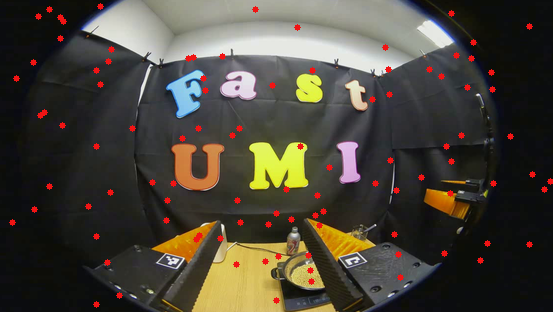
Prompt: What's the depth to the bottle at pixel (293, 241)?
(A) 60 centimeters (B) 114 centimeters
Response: A

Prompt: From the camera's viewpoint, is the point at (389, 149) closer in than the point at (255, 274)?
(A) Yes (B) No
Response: B

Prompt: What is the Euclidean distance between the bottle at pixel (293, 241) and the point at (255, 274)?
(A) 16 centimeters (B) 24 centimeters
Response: B

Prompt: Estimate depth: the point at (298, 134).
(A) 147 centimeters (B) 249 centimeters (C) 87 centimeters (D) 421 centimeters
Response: C

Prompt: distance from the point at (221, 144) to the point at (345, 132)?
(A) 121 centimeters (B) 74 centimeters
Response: B

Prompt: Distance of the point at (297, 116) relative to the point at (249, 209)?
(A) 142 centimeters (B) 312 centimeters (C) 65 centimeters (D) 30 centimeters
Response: C

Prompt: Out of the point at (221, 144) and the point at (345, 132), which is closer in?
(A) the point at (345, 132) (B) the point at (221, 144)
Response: B

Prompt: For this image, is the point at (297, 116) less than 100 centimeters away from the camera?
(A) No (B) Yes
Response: B

